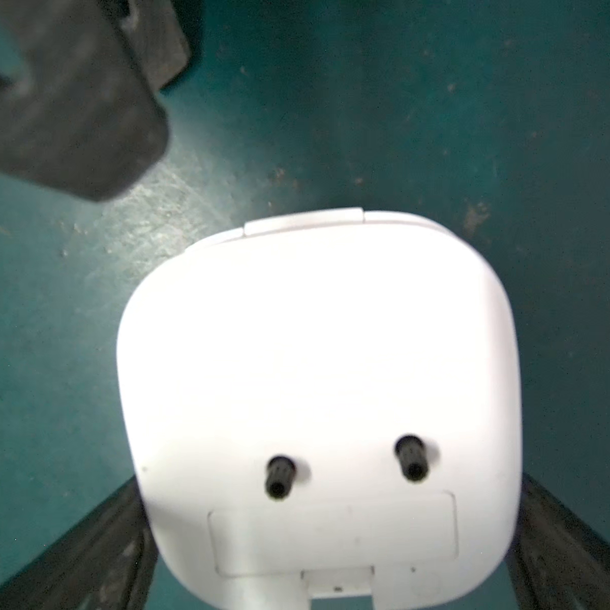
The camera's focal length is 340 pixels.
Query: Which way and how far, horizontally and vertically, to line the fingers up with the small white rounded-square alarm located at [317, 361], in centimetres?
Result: 0.5 cm to the left, 4.5 cm up
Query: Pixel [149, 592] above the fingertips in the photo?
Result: no
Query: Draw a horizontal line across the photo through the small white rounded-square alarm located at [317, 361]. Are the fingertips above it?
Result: no
